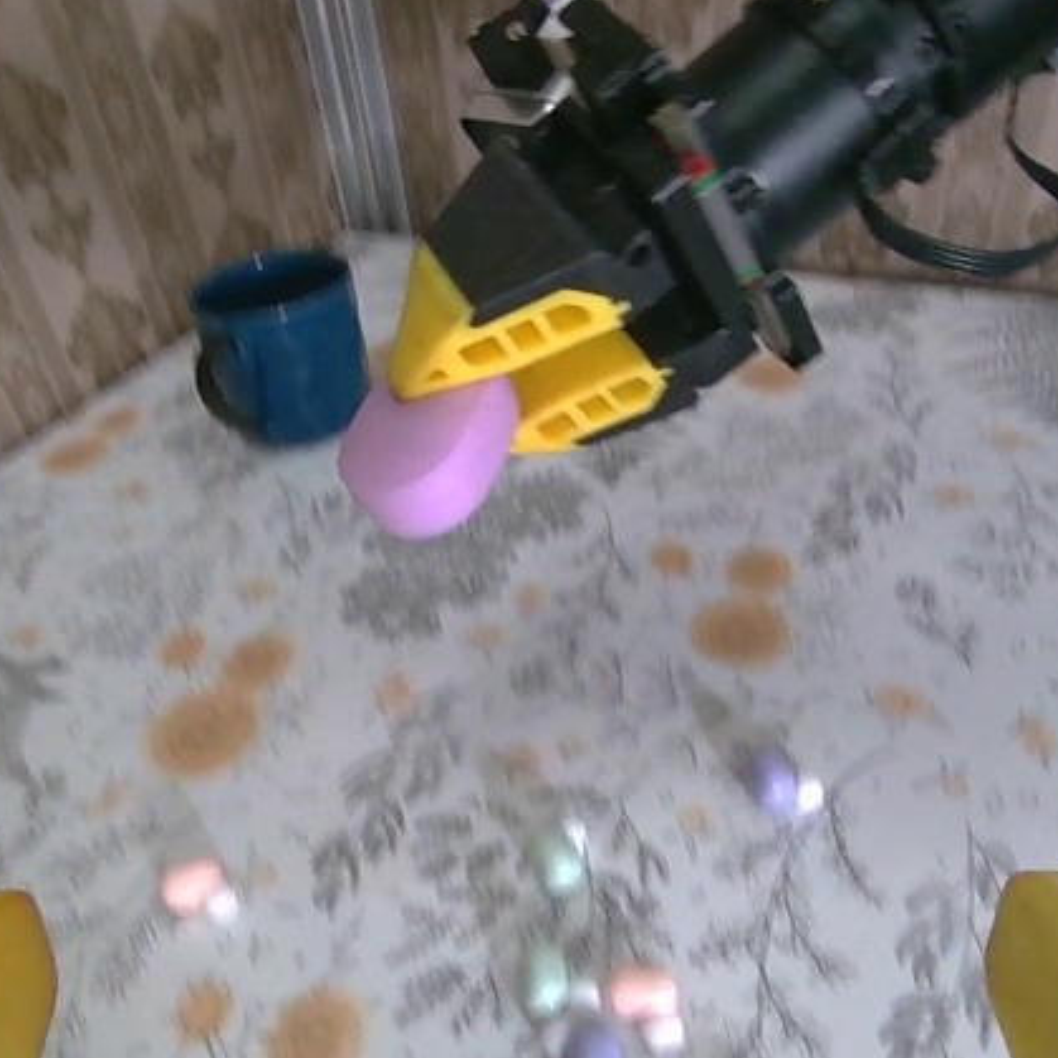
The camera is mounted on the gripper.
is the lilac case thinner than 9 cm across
Yes

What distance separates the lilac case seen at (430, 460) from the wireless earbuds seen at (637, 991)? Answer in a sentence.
The distance separating the lilac case and the wireless earbuds is roughly 15.9 cm.

